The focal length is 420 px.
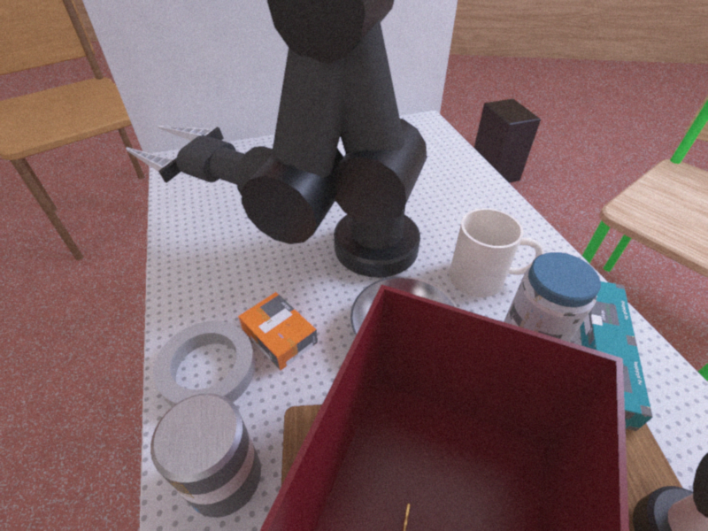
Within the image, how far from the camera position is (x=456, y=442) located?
44.6cm

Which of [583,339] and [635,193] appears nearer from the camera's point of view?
[583,339]

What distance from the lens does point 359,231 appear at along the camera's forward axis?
1.966 ft

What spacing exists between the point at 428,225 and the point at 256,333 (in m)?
0.343

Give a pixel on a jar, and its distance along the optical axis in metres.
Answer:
(555,296), 0.416 metres

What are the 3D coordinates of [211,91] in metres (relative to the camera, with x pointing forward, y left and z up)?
(0.807, 0.275, 0.334)

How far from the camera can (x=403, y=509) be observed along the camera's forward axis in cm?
40.2

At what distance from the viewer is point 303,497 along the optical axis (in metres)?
0.307

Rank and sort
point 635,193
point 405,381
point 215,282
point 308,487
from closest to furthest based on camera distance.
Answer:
point 308,487 < point 405,381 < point 215,282 < point 635,193

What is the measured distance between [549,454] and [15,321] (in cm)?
163.4

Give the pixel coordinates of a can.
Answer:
[207, 454]

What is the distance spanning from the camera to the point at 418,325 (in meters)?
0.392

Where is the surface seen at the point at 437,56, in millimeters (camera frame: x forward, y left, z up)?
(901, -179, 449)

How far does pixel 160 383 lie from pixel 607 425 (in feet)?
1.425

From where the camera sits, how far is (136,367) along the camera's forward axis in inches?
50.08

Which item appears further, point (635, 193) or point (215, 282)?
point (635, 193)

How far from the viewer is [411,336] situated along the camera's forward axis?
408 millimetres

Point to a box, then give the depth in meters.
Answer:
(278, 330), 0.513 meters

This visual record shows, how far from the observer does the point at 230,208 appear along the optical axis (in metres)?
0.729

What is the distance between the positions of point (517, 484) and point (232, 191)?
62.5 cm
